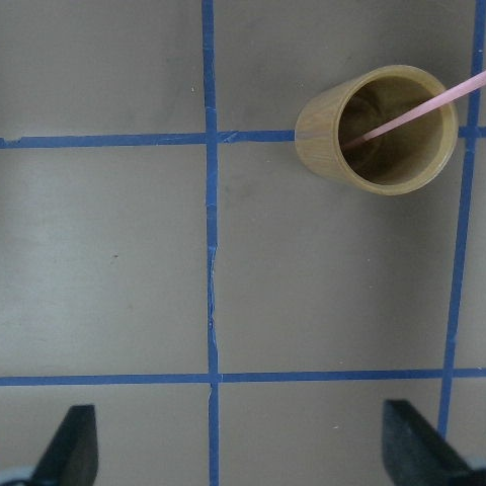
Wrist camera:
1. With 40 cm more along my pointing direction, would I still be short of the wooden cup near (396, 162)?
nope
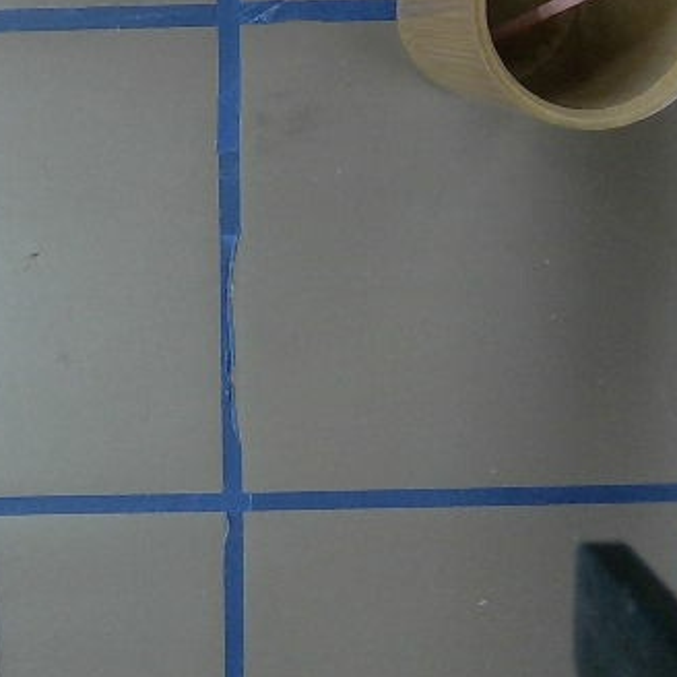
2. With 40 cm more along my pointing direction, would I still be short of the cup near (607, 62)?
nope
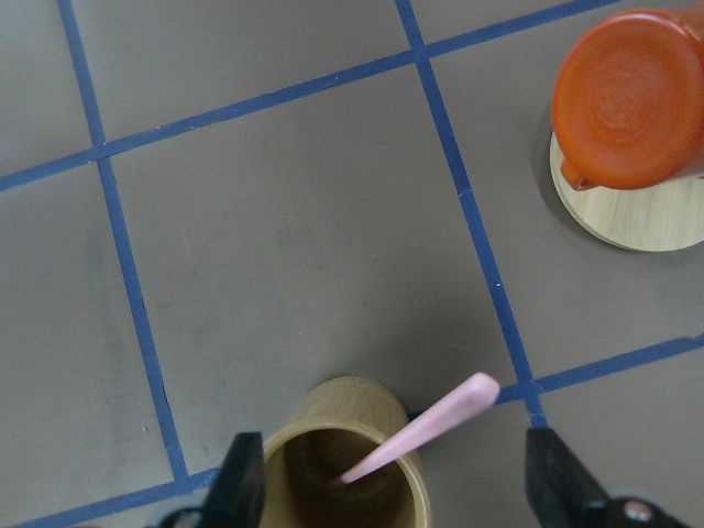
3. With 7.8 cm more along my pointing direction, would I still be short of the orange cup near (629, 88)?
nope
